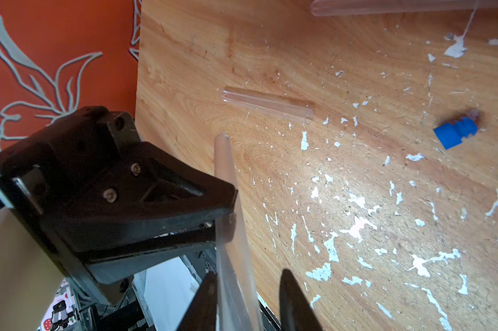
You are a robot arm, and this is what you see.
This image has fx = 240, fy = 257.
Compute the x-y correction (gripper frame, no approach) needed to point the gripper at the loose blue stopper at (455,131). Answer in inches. It's 5.4in to the right and 1.0in up in the gripper's frame.
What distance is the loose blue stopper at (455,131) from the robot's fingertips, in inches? The gap is 6.5in.
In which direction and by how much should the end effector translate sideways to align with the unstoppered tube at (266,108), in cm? About 1.9cm to the right.
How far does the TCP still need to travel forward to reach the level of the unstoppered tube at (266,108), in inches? About 8.6in, forward only.
